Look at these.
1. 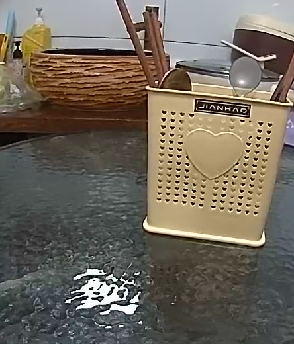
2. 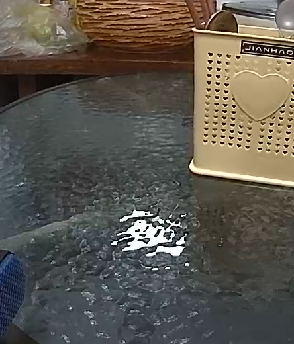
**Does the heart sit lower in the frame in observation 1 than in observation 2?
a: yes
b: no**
a: yes

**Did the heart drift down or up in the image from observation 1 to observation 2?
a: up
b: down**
a: up

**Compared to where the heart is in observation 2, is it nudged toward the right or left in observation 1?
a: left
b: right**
a: left

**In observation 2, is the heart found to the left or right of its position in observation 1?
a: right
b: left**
a: right

